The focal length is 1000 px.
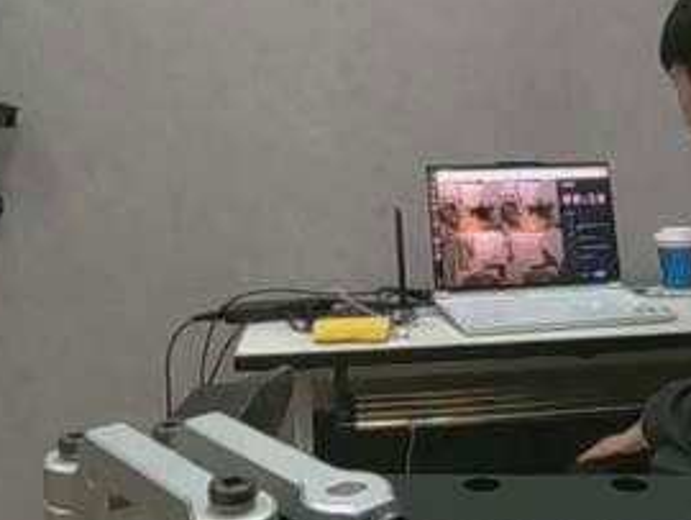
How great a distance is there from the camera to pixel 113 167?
1.96 meters

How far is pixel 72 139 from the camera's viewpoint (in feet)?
6.41

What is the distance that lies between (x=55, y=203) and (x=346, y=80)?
593 mm

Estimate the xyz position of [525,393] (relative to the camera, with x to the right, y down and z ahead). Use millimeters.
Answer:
(278, 204, 1544)

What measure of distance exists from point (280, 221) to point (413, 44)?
1.416ft

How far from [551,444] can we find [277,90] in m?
0.86

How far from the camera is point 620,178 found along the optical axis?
78.06 inches

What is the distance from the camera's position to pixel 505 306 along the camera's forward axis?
1668 mm

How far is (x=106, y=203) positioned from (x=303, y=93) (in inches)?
16.70

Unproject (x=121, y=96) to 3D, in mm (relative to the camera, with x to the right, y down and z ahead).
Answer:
(-420, -314, 1946)

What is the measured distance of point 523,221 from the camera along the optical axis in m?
1.79

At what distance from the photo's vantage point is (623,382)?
5.127 ft

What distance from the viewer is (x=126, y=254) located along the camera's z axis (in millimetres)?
1976

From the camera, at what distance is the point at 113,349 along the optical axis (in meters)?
1.99

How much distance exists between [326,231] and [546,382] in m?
0.60

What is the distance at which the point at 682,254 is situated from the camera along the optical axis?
180.0cm

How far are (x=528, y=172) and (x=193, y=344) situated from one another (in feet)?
2.36

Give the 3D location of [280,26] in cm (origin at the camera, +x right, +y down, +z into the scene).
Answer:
(-12.5, -45.2, 193.9)
